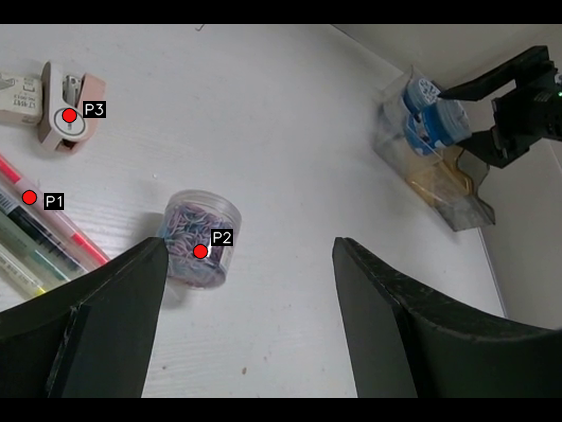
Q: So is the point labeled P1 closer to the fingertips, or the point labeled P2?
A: the point labeled P2
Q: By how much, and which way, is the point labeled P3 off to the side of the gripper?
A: left 5.0 in
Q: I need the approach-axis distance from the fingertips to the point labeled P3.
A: approx. 5.5 in
